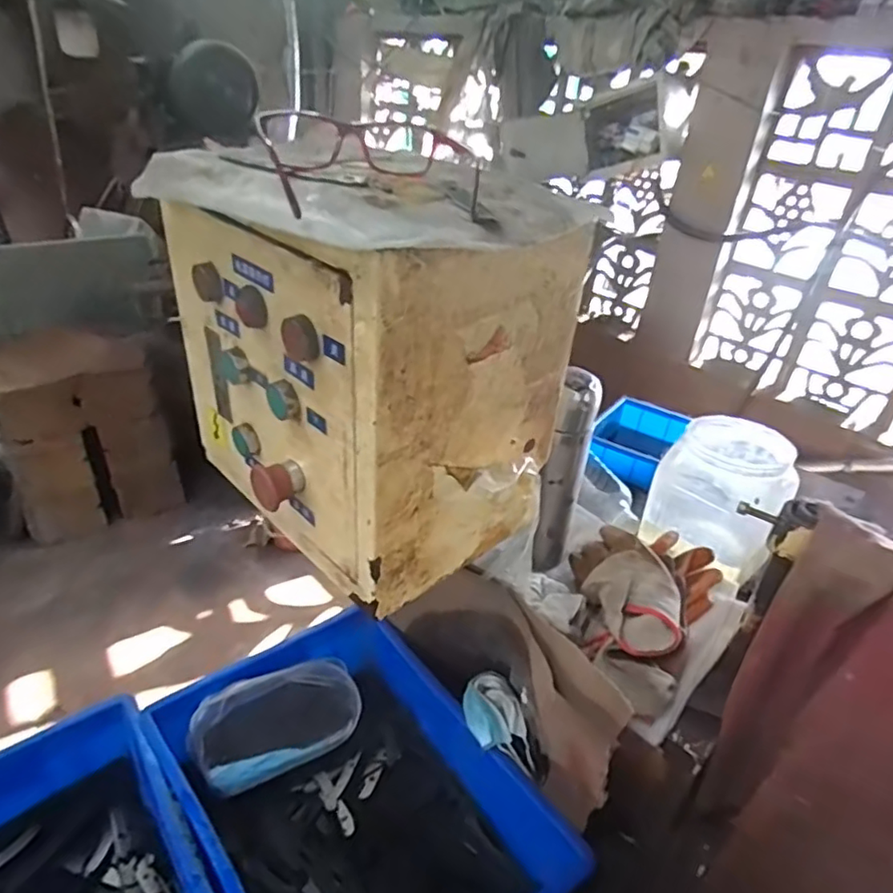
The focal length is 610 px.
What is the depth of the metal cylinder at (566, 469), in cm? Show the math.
Edge pixels: (587, 371), (537, 572)
Actual size ≈ 23.0 cm
Size in pixels = √((587 − 537)² + (572 − 371)²) = 207 px
Distance from the camera = focal length × actual size / size in pixels = 610 × 23.0 / 207 = 67.8 cm
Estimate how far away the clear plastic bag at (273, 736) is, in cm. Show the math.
Edge pixels: (192, 759), (355, 683)
Actual size ≈ 21.9 cm
Size in pixels = √((355 − 192)² + (759 − 683)²) = 180 px
Distance from the camera = focal length × actual size / size in pixels = 610 × 21.9 / 180 = 74.2 cm
